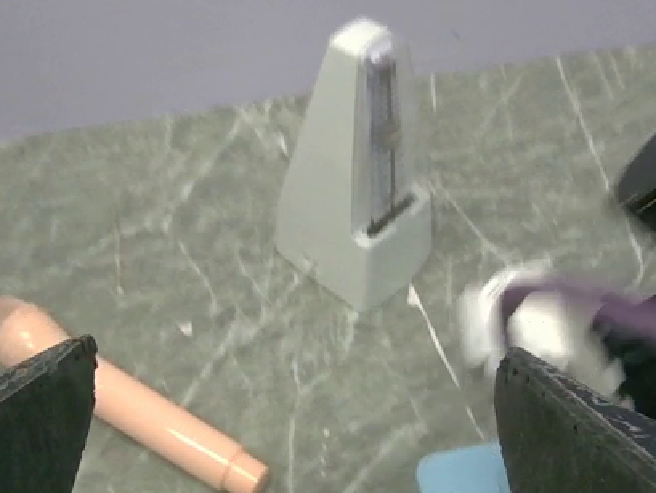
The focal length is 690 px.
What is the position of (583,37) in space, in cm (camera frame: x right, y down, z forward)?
(28.5, -23.3, 78.4)

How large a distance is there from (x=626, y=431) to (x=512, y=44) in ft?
2.400

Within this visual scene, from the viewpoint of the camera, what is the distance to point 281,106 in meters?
0.715

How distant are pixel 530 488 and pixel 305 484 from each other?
1.121 feet

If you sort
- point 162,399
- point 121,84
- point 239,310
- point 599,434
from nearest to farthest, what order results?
1. point 599,434
2. point 162,399
3. point 239,310
4. point 121,84

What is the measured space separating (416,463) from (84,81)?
0.467 meters

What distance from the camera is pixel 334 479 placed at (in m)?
0.444

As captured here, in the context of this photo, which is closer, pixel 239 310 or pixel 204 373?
pixel 204 373

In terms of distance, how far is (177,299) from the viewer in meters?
0.543

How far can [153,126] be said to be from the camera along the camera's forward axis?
0.690 metres

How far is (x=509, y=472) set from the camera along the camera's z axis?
0.135 m

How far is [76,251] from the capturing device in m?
0.575

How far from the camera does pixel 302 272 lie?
56.3cm

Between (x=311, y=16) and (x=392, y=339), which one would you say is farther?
(x=311, y=16)

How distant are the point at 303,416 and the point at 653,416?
236mm

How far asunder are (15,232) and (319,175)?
0.924 feet

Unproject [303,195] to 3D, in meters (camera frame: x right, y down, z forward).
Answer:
(-0.018, -0.038, 0.516)

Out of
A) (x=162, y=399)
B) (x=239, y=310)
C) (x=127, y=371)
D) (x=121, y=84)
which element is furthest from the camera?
(x=121, y=84)

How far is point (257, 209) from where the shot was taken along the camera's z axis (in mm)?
612

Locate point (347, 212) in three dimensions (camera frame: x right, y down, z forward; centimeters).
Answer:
(1.3, -2.3, 48.9)

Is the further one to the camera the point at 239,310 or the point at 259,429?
the point at 239,310

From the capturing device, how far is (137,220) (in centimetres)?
60.1

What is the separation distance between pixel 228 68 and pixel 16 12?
0.641ft
